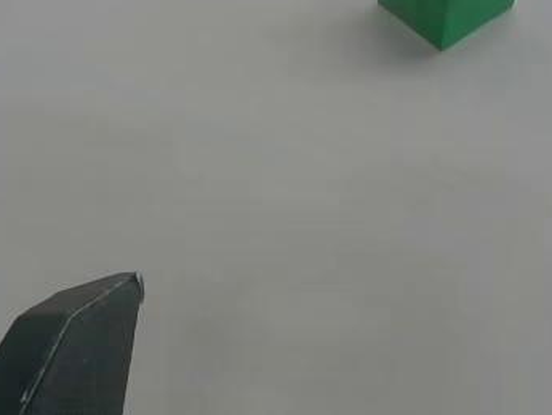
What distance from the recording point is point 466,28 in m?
0.192

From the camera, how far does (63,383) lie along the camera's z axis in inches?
2.68

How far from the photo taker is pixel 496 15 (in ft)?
0.643

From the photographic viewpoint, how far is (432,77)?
0.606 ft

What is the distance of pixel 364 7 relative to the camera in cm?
20.6

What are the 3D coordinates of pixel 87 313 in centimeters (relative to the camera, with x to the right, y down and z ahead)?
(-2.4, 1.3, 7.8)

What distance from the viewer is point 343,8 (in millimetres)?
206

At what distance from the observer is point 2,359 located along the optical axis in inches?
2.65

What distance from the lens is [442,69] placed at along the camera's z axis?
7.33 inches

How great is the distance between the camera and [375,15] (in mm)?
202

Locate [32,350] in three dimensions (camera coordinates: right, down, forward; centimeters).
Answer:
(-2.6, 1.6, 6.8)
